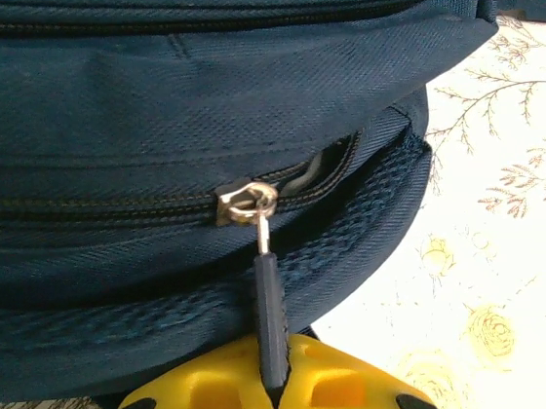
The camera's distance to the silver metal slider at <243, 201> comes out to four inches.
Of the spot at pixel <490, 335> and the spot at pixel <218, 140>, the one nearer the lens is the spot at pixel <218, 140>.
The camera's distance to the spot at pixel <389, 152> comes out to five inches.
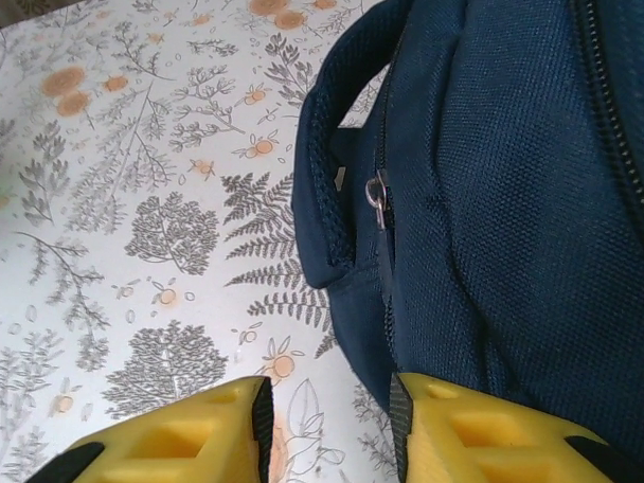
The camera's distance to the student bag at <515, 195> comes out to three inches.
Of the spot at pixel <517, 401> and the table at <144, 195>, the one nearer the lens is the spot at pixel <517, 401>.
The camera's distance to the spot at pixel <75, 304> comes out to ten inches.
